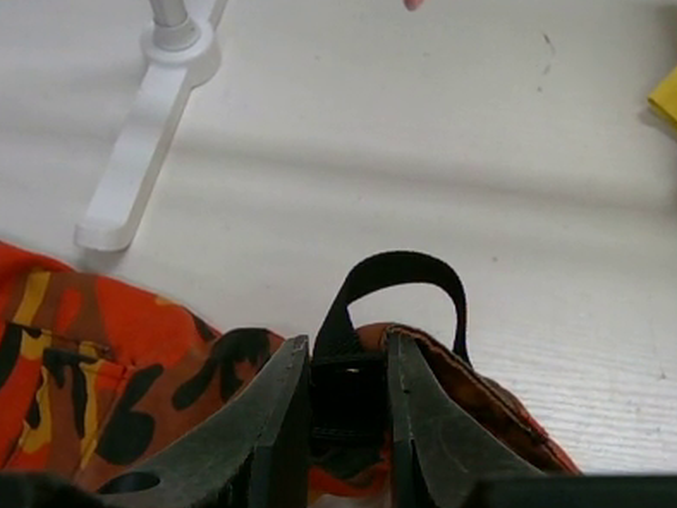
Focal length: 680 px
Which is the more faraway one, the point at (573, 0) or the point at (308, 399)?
the point at (573, 0)
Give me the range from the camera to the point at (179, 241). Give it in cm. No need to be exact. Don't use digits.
forty-six centimetres
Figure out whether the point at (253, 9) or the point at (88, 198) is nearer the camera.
the point at (88, 198)
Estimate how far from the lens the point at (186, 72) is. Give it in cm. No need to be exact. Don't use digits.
fifty-two centimetres
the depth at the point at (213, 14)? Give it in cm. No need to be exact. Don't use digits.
fifty-six centimetres
